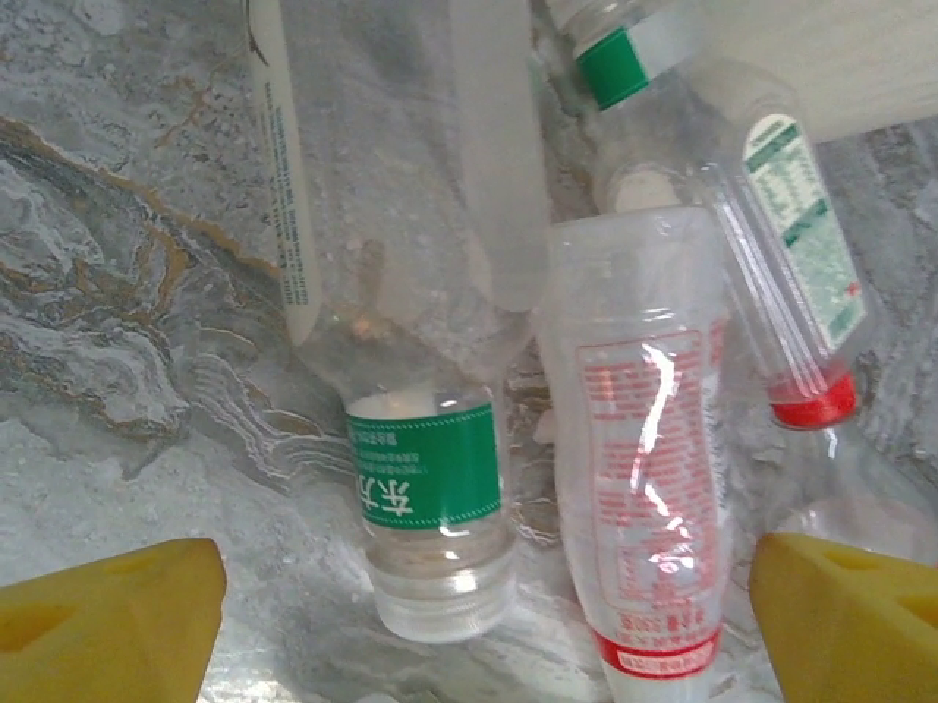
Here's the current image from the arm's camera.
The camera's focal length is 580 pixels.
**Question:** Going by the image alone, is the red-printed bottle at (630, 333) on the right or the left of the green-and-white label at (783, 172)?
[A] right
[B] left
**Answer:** B

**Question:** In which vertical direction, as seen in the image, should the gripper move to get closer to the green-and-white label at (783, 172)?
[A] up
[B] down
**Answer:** A

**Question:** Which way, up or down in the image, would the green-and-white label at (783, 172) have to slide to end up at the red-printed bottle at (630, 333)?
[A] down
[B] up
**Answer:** A

